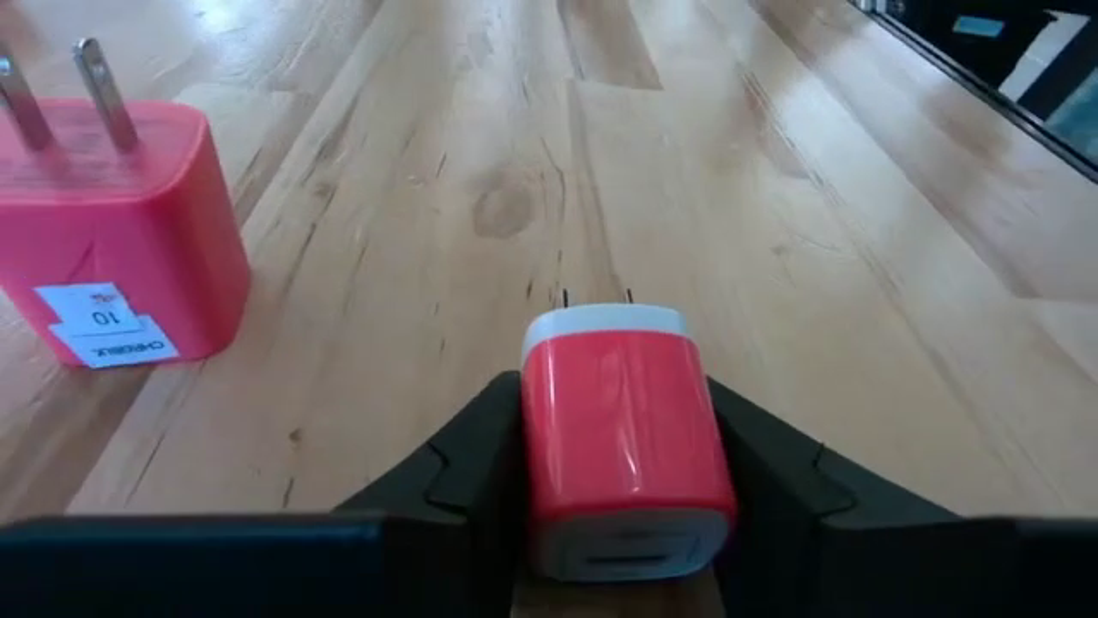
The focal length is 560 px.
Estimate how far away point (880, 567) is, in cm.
5.0
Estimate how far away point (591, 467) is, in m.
0.072
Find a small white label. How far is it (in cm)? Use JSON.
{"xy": [90, 306], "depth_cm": 9.0}
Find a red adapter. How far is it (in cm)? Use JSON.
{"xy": [630, 483], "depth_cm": 7.0}
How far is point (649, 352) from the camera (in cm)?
8.4
